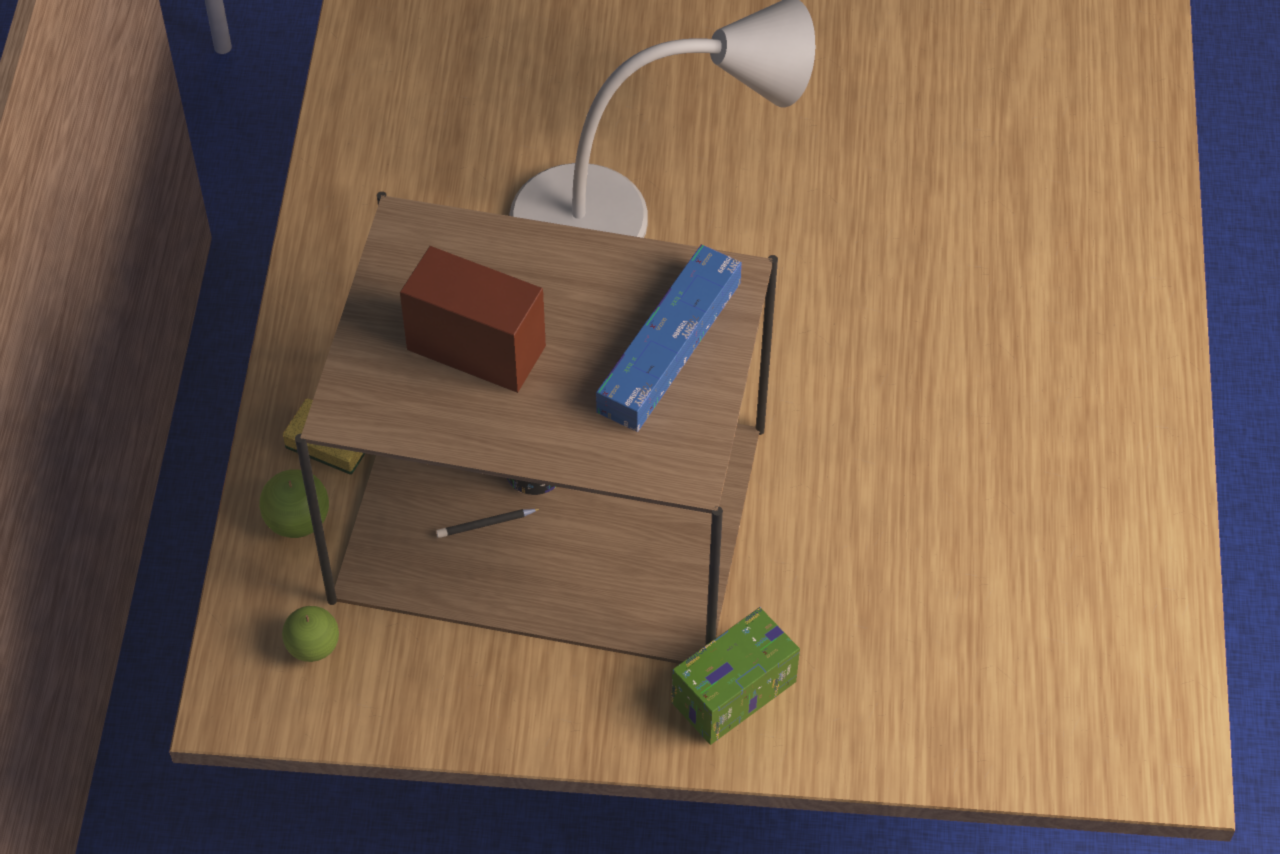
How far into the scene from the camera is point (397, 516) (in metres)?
2.81

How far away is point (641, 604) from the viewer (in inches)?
108.38

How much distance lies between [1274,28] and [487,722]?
2.11 metres

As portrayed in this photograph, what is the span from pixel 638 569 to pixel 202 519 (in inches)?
40.72

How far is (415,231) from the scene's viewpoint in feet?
8.66

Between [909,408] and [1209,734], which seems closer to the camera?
[1209,734]

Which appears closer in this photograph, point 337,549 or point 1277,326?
point 337,549

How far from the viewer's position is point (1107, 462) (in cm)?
286.6

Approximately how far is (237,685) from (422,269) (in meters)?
0.53

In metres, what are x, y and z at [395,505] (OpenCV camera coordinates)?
(-0.272, 0.087, 2.823)

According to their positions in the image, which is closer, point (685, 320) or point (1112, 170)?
point (685, 320)

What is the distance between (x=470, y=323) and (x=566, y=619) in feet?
1.40

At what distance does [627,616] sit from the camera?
9.004 feet

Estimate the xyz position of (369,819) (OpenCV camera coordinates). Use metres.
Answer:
(-0.357, 0.518, 3.346)

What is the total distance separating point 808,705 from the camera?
8.835 ft

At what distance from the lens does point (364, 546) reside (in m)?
2.79

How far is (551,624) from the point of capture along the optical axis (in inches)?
107.82

